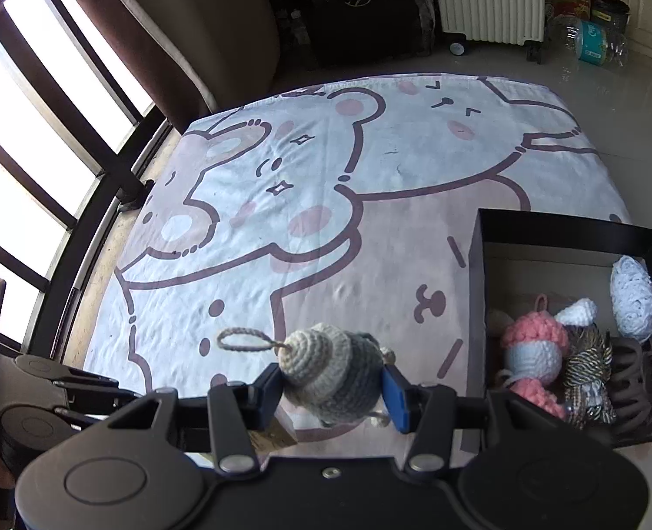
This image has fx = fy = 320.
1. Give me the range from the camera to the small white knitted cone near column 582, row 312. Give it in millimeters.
169 millimeters.
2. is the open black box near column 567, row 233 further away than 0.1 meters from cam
Yes.
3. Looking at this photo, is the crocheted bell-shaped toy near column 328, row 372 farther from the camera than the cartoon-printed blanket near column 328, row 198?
No.
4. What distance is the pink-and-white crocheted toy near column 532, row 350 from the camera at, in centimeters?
17.6 centimeters.
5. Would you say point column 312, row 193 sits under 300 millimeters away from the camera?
No.
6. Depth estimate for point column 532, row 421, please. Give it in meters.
0.066 meters.
